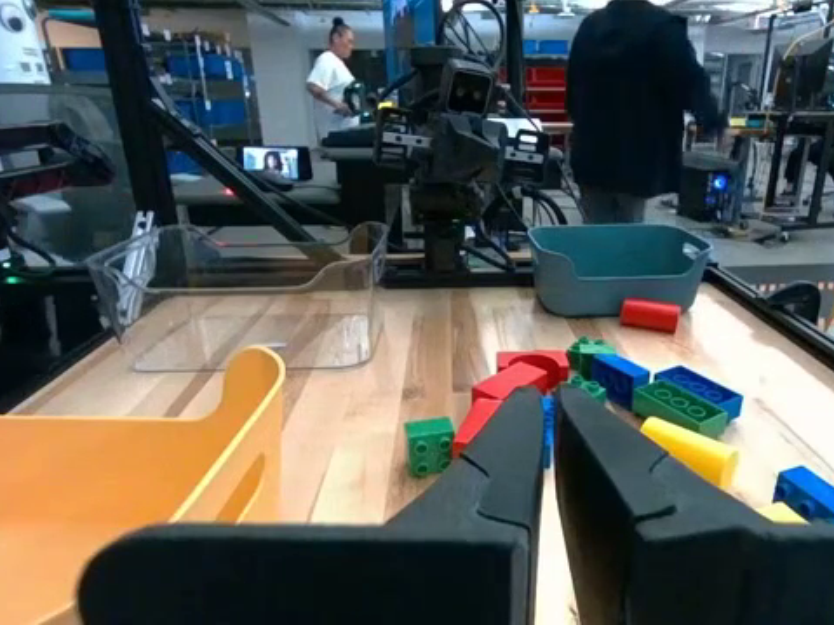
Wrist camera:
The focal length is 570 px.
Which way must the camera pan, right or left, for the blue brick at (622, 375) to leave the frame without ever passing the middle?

Left

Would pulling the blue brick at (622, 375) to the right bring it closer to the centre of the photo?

No

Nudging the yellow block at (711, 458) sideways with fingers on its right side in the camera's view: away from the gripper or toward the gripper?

Toward the gripper

